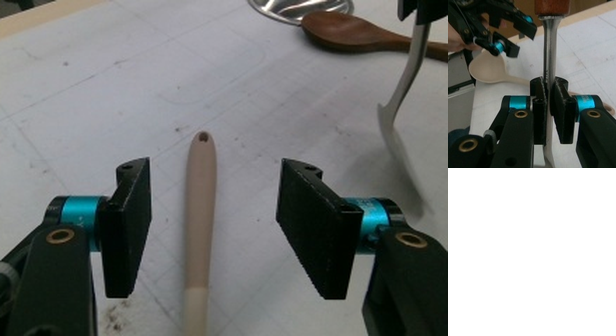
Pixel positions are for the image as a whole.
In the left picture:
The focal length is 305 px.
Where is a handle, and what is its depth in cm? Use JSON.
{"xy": [197, 210], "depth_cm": 20.6}
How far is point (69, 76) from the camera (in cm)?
31.4
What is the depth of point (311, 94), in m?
0.307
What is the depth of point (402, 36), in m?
0.350
